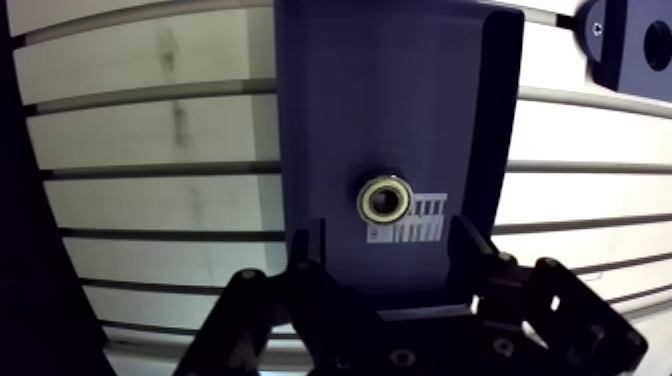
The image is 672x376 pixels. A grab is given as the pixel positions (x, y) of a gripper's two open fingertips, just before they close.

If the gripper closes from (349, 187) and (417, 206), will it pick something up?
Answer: No

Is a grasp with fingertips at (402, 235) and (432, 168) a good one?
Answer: No

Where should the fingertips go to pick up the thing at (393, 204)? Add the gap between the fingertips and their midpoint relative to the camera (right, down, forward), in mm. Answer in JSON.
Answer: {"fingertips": [[377, 236], [389, 154]], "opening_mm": 56, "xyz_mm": [38, 4, 231]}

